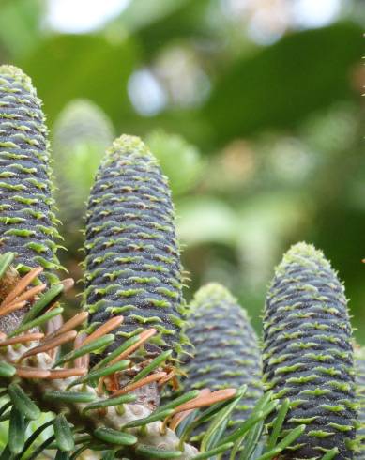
**From the camera, how far is the cone with green tip at 133,247?
(1) 13.6 inches
(2) 21.4 inches
(3) 33.7 inches**
1

**Is the cone with green tip at 133,247's width bigger than 0.6 inches?
(1) No
(2) Yes**
2

**How long is the cone with green tip at 133,247, as best you can tell?
(1) 4.3 inches
(2) 2.4 inches
(3) 7.5 inches
(4) 1.4 inches**
2

